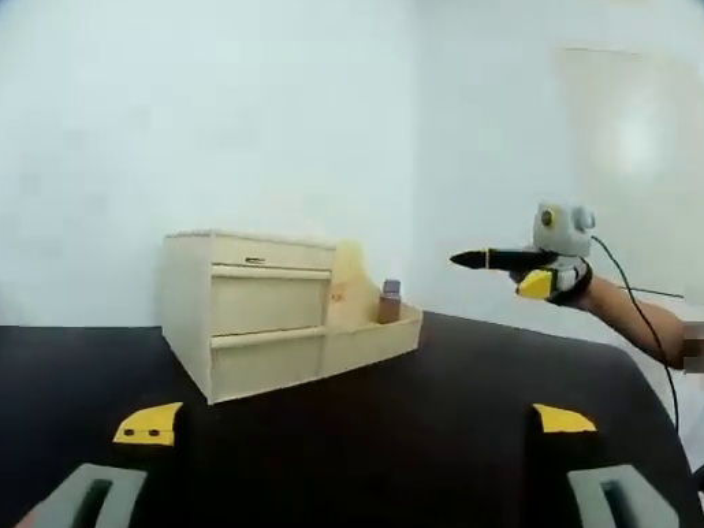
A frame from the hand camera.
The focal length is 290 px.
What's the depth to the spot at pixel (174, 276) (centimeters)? roughly 29.1 cm
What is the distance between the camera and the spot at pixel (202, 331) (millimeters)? roughly 211 mm
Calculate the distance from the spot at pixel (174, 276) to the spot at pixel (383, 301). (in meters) roughly 0.301 m
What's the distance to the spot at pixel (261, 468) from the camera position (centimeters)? roughly 14.0 cm
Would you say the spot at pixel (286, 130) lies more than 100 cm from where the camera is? no
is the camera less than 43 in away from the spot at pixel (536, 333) yes
